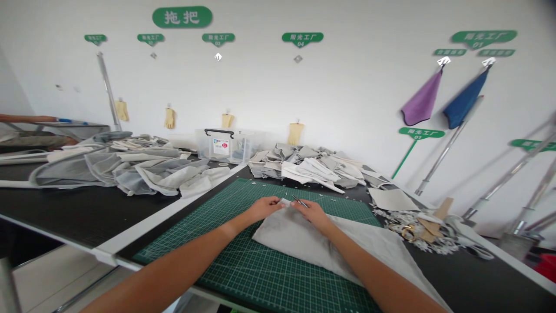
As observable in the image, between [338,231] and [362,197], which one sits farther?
[362,197]

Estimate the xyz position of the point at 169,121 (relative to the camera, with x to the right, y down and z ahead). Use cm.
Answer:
(-139.3, -60.1, 175.6)

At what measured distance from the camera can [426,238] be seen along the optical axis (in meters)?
0.42

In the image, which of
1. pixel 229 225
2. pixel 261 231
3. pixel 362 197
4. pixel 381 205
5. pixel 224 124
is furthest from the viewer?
pixel 224 124

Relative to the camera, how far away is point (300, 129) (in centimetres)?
130.4

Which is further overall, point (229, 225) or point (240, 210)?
point (240, 210)

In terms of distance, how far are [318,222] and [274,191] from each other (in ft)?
0.90

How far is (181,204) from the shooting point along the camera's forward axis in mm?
456

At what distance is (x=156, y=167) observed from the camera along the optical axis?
61.5 centimetres

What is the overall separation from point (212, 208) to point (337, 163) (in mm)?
764

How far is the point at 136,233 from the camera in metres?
0.34

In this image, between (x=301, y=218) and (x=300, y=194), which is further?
(x=300, y=194)

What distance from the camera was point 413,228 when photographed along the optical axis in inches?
18.25

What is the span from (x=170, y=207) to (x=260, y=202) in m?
0.30

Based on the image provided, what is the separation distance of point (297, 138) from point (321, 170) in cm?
65.4

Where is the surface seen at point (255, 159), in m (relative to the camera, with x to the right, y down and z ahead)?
(-0.149, 0.037, 1.021)

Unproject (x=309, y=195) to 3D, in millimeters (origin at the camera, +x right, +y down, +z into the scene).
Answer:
(157, 243, 605)

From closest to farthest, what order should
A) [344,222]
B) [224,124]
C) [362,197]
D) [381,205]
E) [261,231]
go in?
[261,231] < [344,222] < [381,205] < [362,197] < [224,124]

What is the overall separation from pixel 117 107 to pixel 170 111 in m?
1.17

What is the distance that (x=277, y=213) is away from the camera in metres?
0.45

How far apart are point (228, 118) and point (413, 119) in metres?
1.68

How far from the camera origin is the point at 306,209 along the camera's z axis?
408 mm

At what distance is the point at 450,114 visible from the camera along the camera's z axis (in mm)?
1021
